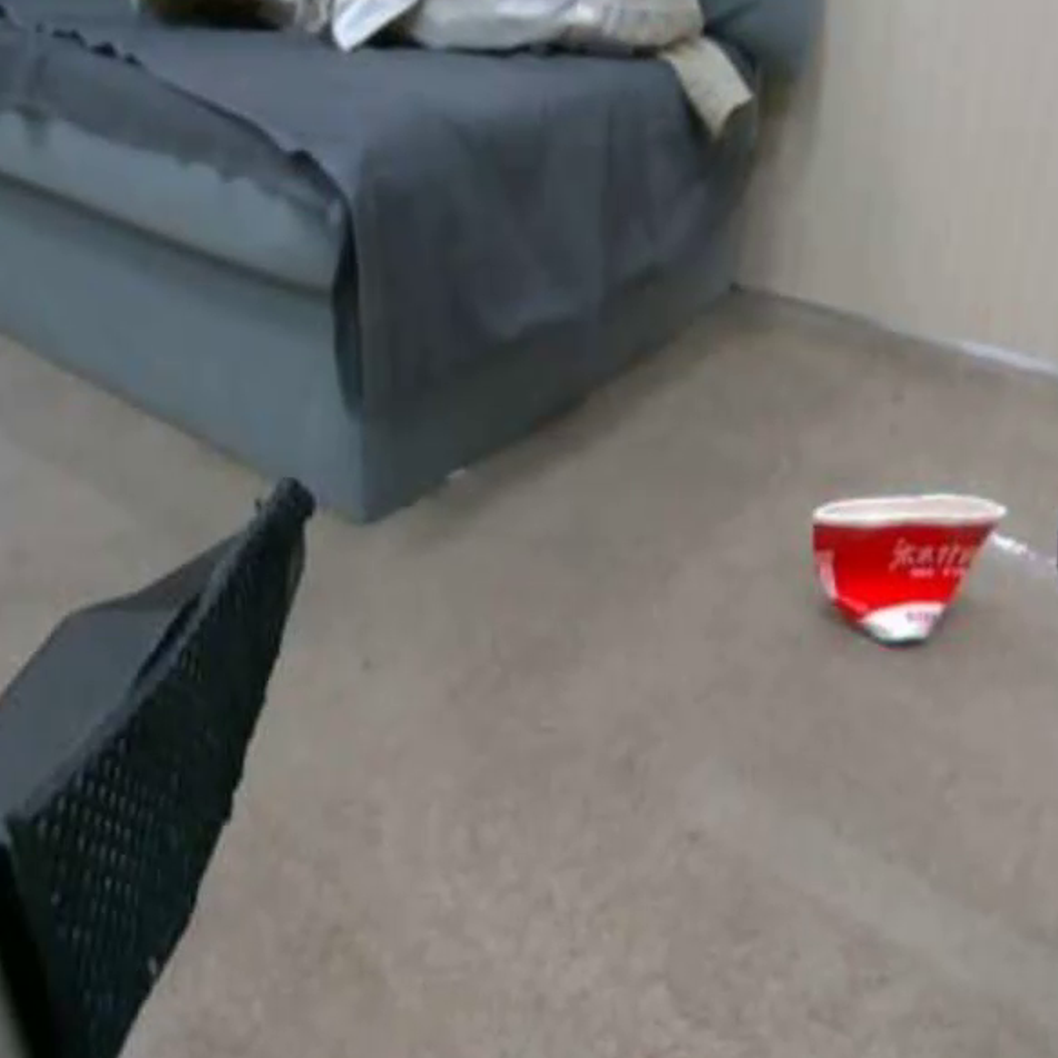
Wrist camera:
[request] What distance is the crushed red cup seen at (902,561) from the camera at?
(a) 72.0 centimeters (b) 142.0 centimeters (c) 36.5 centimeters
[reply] a
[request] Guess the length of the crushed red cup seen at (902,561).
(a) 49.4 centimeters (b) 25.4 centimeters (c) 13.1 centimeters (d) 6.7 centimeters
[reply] c
